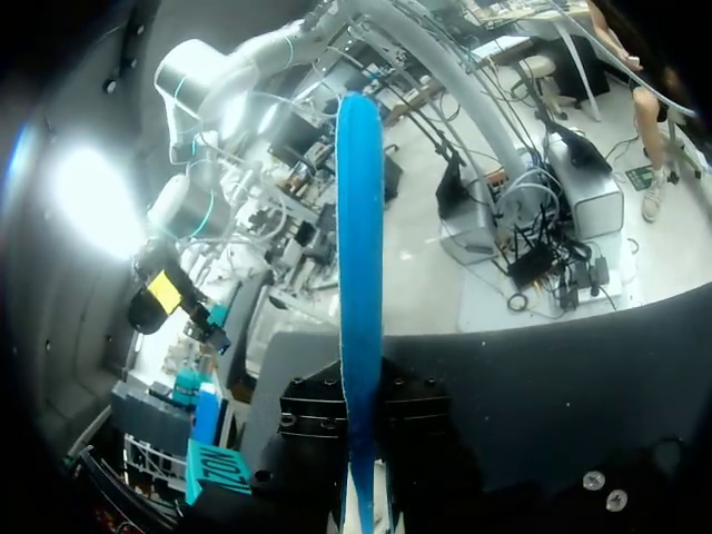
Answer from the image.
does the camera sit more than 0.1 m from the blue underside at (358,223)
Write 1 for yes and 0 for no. 0
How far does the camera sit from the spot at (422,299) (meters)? Maybe 1.26 m.
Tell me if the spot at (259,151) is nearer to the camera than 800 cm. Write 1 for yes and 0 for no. 1
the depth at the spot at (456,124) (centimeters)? It's roughly 184 cm from the lens.
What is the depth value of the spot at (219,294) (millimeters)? Estimated at 4485 mm.
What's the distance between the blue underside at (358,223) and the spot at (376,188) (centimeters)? approx 1 cm
